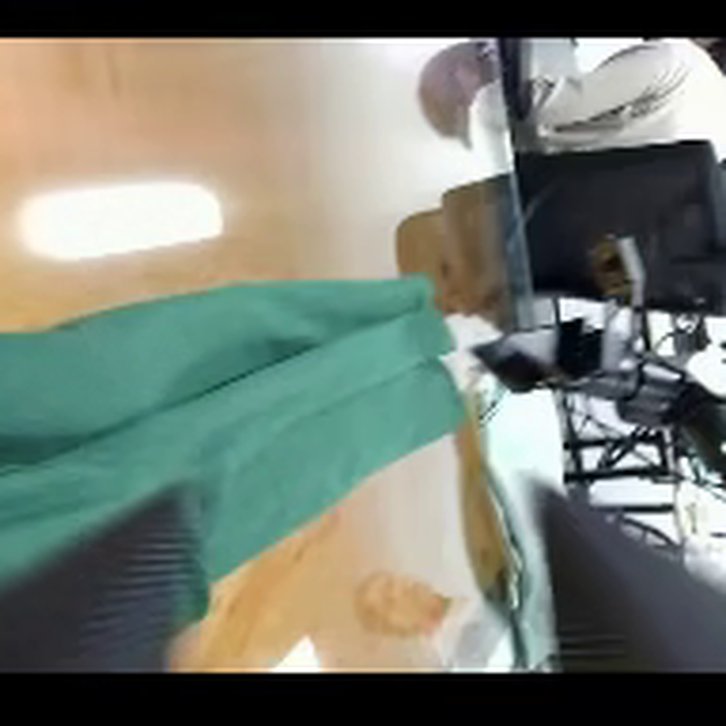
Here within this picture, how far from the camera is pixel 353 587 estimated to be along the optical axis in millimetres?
648

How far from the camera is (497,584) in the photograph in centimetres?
94.4

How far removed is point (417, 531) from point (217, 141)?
38.5 centimetres

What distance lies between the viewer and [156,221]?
46.7 centimetres

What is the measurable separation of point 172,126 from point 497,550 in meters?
0.619

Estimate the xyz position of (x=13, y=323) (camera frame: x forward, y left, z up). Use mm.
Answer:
(377, 146, 17)

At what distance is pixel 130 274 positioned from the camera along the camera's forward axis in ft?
1.458

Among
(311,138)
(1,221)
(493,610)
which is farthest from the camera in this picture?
(493,610)

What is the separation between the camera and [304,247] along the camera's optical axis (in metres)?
0.609

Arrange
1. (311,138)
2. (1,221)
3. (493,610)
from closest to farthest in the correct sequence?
(1,221), (311,138), (493,610)

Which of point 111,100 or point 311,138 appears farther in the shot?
point 311,138

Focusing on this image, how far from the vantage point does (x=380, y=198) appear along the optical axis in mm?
733

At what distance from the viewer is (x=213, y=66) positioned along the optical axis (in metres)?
0.528

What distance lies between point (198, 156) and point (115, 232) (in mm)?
92

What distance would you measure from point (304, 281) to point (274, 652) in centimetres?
22.8

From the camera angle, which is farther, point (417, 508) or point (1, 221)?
point (417, 508)

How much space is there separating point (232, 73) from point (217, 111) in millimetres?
31

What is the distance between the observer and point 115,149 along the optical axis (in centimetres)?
44.4

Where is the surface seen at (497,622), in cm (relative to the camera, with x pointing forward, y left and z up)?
(93.4, -13.8, -26.7)

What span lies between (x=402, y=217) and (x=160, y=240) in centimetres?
34.1

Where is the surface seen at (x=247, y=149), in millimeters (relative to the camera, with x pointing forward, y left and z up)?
(556, 71, 131)

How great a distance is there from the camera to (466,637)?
856 mm

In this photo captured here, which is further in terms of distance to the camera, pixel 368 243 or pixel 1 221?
pixel 368 243
